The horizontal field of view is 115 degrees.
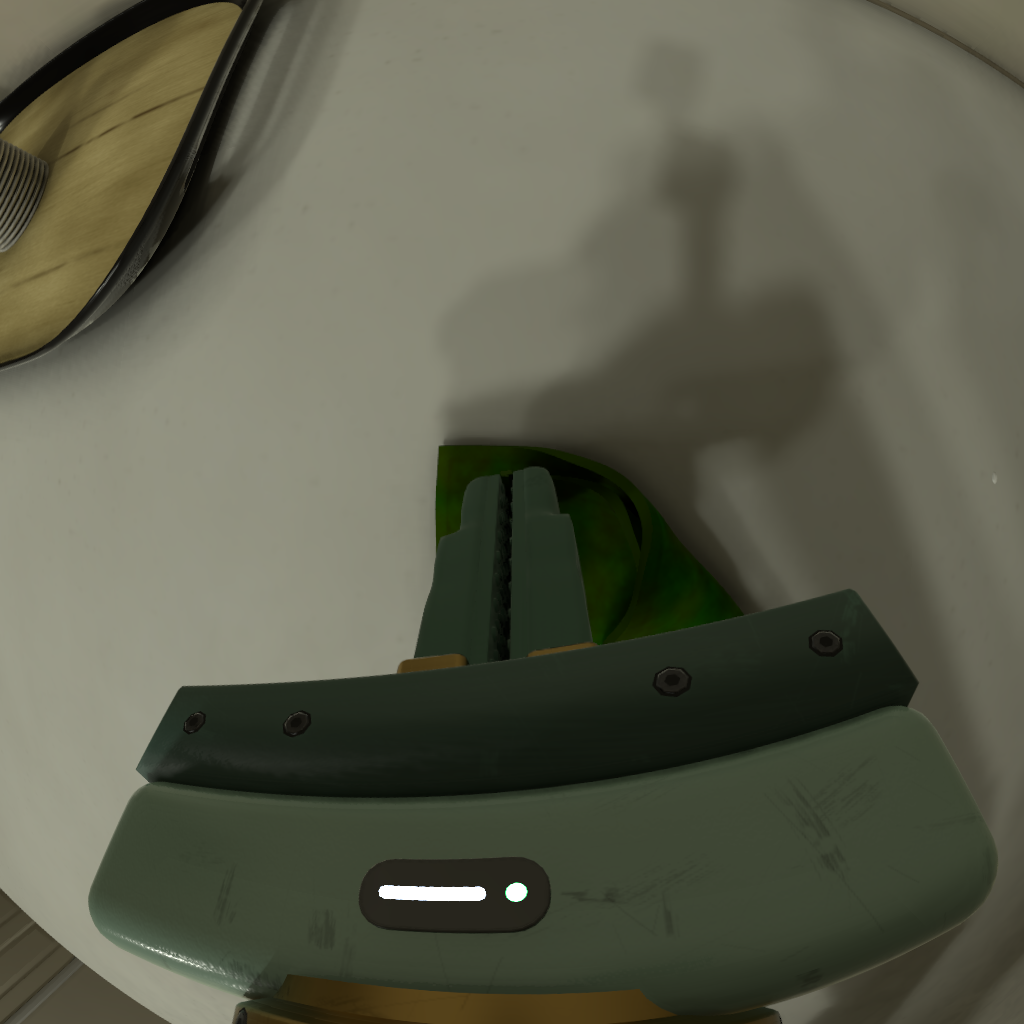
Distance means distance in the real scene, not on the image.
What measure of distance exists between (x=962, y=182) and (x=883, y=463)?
15.9 cm

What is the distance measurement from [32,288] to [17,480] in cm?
11.8

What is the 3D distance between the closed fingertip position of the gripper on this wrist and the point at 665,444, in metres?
0.055

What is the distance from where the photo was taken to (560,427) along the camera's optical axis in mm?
167

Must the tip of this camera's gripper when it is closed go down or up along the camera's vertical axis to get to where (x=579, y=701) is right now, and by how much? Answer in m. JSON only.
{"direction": "down", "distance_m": 0.026}

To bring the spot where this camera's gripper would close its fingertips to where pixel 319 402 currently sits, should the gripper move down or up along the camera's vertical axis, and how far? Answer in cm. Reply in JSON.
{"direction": "up", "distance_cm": 3.7}

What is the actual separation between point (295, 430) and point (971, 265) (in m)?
0.298

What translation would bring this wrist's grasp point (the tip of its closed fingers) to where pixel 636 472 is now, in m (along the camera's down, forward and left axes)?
(-0.010, 0.013, -0.041)

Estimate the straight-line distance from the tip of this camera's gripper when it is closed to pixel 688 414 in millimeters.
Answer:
66

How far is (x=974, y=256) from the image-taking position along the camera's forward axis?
14.1 centimetres

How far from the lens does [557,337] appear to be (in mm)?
165

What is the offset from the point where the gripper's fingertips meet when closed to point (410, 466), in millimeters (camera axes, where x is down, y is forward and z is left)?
(-12, 21, 36)

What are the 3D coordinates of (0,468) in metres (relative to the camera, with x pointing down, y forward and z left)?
(-0.027, 0.205, 0.322)

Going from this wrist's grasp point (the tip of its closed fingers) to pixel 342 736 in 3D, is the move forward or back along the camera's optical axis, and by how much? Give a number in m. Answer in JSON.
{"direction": "back", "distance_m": 0.093}

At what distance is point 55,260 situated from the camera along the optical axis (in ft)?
0.615

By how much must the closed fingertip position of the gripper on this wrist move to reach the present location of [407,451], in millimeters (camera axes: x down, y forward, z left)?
(-18, 21, 37)

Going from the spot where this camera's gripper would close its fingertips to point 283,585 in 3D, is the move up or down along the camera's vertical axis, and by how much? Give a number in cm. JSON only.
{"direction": "down", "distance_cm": 3.2}

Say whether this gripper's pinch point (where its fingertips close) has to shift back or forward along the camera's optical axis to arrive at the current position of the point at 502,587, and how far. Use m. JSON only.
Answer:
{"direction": "back", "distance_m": 0.038}

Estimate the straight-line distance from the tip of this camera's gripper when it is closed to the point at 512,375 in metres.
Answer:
0.045

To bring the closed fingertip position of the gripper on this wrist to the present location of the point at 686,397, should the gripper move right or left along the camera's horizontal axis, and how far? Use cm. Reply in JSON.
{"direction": "right", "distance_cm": 5.8}
